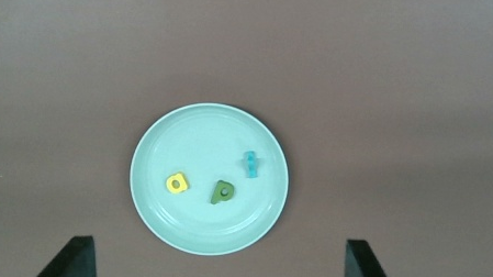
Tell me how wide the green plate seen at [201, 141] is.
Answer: Roughly 19.9 cm.
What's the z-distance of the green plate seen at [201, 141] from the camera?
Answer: Roughly 54.5 cm.
